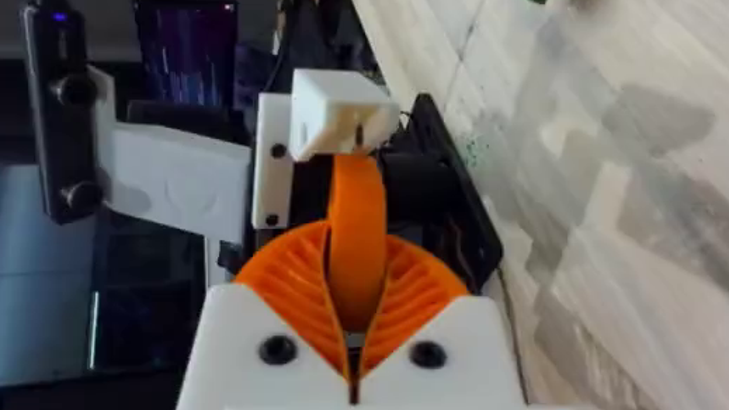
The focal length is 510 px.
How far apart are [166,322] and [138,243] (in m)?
0.853

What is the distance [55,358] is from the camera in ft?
14.878

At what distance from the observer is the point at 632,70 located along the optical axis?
27.6cm

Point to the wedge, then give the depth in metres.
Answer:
(357, 211), 0.181 metres

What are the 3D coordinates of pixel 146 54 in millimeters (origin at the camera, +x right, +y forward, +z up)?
(-814, 1884, 565)

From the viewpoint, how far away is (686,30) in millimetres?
246

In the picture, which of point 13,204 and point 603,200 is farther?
point 13,204

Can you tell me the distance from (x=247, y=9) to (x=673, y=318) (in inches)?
123.80

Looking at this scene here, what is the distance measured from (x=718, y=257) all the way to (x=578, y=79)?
131 mm

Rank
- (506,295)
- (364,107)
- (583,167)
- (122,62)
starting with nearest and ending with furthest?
(364,107) < (583,167) < (506,295) < (122,62)

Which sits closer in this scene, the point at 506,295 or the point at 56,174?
the point at 56,174

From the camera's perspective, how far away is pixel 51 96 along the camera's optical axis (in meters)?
0.265

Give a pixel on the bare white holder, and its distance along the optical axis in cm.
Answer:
(335, 114), 21.4 cm

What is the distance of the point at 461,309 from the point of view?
16.0cm

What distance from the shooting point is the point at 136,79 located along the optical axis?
9.933 feet

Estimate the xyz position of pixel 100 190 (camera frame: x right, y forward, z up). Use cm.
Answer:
(-15.6, 29.5, 0.9)

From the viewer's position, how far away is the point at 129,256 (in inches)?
196.50

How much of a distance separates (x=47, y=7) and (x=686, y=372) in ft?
1.181

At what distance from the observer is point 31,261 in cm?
475.9
